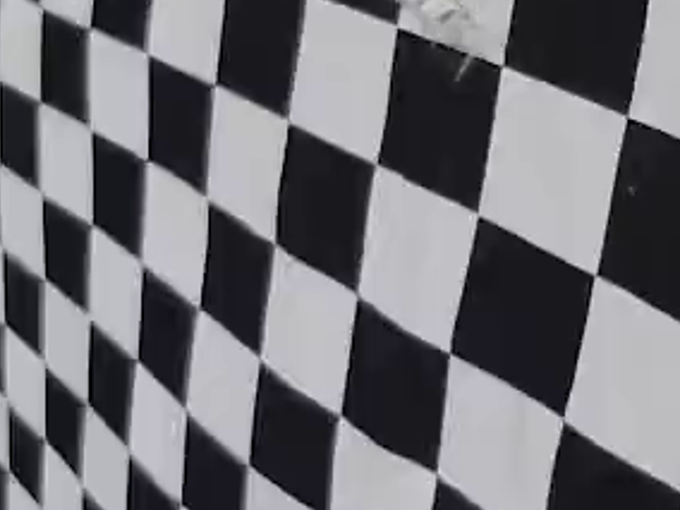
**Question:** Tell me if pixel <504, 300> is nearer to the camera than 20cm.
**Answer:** yes

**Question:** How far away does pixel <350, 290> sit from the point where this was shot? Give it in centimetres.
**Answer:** around 19.3cm

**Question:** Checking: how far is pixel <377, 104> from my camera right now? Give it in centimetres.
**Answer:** around 18.2cm

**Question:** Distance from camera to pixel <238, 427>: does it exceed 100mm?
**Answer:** yes

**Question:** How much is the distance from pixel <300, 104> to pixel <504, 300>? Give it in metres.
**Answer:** around 0.047m

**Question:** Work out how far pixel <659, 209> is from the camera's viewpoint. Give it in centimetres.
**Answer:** around 14.7cm

